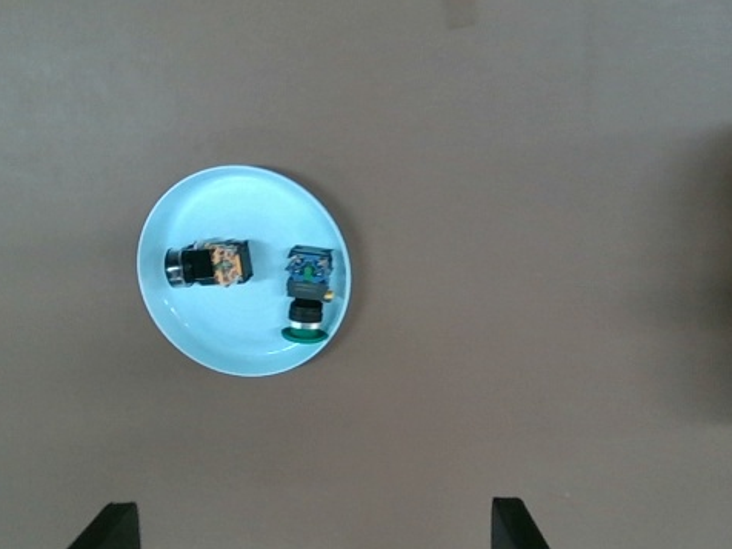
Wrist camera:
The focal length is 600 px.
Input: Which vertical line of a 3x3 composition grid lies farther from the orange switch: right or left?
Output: right
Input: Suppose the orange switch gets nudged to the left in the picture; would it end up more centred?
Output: no
